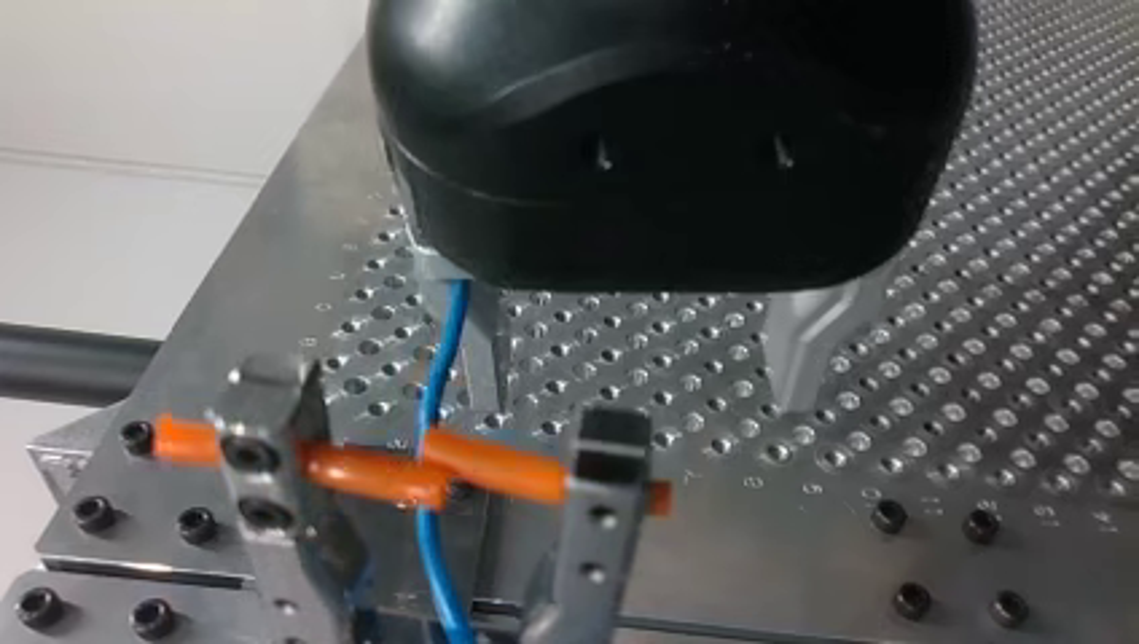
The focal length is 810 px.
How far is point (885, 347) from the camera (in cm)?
33.6
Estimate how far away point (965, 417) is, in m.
0.311
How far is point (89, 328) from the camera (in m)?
1.236
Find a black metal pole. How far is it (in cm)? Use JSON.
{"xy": [68, 368], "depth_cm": 32.5}
